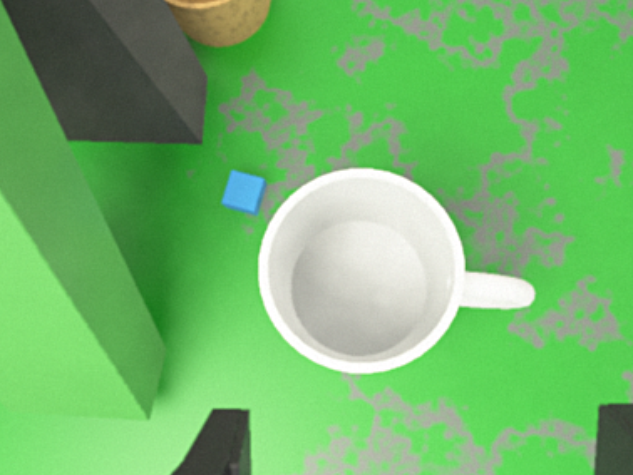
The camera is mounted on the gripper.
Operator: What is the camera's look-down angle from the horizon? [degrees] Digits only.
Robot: 80
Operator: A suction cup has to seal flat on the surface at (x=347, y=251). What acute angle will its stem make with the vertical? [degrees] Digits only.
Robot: 0
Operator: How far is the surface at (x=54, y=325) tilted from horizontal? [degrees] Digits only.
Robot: 62
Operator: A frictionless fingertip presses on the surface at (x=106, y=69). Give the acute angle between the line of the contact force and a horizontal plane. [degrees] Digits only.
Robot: 0
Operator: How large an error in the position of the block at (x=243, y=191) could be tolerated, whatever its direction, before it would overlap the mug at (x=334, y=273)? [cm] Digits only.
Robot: 2.9
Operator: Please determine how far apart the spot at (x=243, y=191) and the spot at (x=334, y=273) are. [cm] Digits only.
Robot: 6.6
